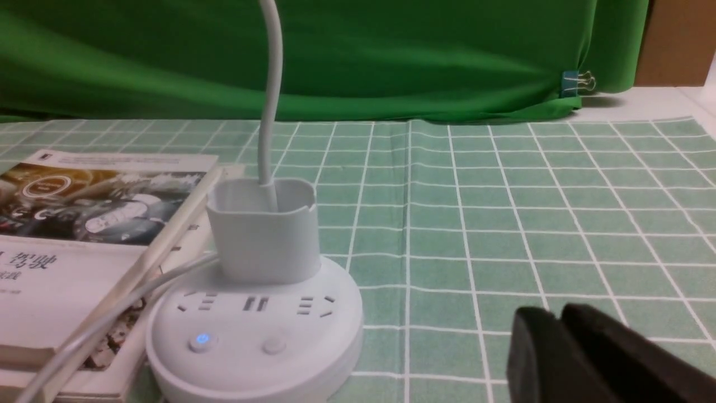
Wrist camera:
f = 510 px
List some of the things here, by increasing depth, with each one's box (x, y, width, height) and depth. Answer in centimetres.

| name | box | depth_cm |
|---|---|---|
| round white power strip | [146, 256, 217, 147] | 29.9 |
| book | [0, 212, 211, 191] | 31.1 |
| white plastic cup | [207, 178, 114, 107] | 32.4 |
| book | [0, 149, 221, 220] | 38.4 |
| green cloth | [0, 0, 648, 122] | 63.7 |

